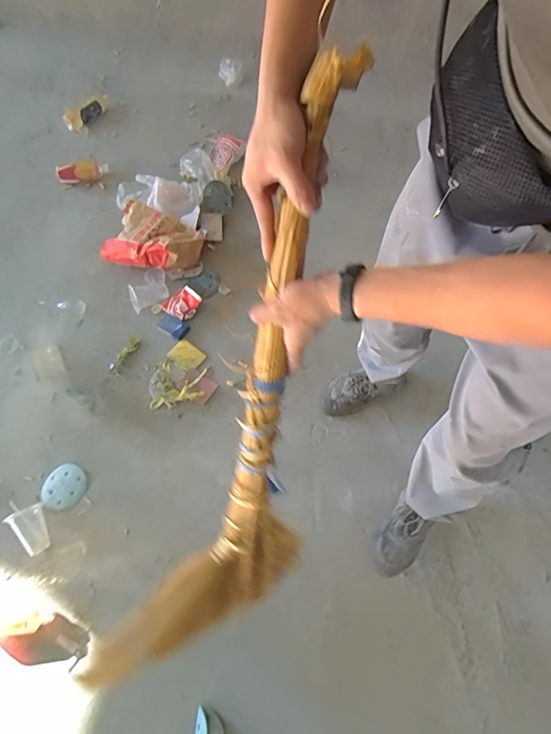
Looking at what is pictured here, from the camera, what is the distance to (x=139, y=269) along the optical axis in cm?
136.8

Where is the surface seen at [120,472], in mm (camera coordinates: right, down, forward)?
(-414, 283, 1100)

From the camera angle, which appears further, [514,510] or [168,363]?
[168,363]

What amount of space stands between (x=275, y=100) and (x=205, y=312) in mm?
933

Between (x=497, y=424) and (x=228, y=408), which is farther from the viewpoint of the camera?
(x=228, y=408)

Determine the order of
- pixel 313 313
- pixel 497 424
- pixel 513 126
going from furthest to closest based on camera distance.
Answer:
pixel 497 424 → pixel 313 313 → pixel 513 126

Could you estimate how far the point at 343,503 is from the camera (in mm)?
1065

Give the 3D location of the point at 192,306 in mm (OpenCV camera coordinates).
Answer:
(-259, -187, 1279)

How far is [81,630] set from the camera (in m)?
0.951

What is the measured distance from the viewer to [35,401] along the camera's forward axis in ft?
3.777

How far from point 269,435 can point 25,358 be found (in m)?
0.956

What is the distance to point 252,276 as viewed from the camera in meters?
1.350

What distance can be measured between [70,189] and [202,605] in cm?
148.8

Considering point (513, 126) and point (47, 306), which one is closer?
point (513, 126)

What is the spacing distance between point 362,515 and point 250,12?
201.4cm

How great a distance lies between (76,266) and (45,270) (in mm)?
125

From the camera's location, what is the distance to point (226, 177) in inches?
59.10

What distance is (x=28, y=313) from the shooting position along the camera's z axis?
1297mm

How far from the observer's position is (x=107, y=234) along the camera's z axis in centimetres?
149.6

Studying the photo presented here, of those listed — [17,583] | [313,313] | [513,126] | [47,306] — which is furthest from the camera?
[47,306]

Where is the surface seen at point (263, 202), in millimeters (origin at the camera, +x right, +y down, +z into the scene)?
(-14, -180, 451)

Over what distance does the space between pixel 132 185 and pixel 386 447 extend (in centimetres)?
125.9

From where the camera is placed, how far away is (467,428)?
1.965 feet
